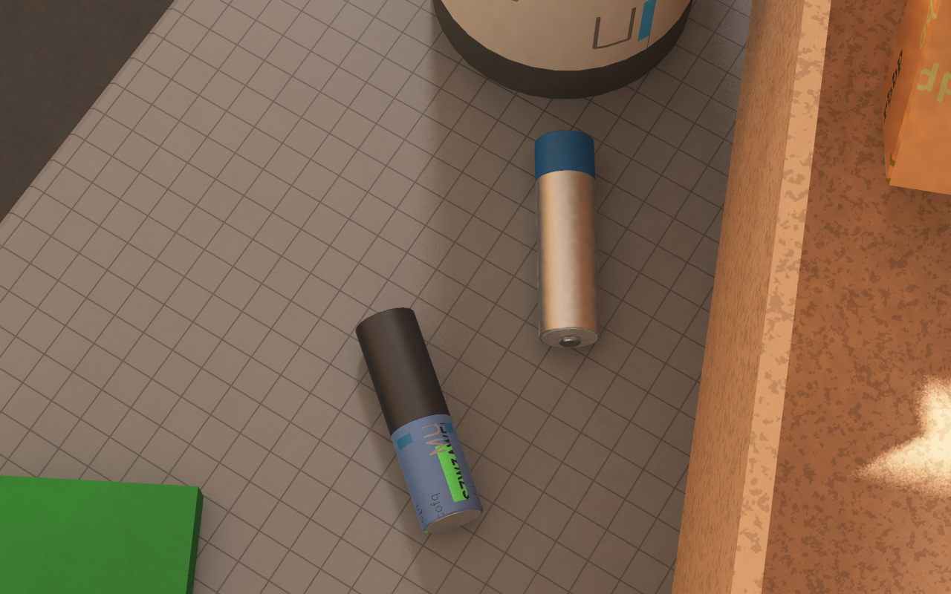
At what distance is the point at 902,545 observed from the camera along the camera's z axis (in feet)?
1.31

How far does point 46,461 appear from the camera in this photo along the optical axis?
40.8cm

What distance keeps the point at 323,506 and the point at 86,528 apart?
0.172ft

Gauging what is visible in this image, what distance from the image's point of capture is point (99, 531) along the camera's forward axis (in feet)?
1.29

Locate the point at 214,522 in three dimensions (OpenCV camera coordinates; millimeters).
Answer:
(-59, 51, 403)

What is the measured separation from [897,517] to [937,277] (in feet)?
0.20

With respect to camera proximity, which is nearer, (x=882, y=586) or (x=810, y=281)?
(x=882, y=586)

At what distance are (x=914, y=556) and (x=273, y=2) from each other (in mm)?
206

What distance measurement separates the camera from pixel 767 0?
0.40 m

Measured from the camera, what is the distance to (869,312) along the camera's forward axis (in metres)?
0.42

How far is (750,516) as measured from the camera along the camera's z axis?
0.923ft

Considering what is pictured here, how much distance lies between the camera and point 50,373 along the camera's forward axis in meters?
0.42

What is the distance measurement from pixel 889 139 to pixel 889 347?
4.8 cm

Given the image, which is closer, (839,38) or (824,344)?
(824,344)

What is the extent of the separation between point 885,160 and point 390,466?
5.29 inches

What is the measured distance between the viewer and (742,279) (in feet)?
1.14

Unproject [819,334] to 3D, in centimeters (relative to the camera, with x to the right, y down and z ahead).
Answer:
(8.0, 0.9, 41.7)

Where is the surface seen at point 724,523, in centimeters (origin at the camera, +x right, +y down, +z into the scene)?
(4.2, 3.9, 30.6)

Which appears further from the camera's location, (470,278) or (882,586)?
(470,278)

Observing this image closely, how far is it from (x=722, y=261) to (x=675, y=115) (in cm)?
4.9

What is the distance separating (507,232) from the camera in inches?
16.90
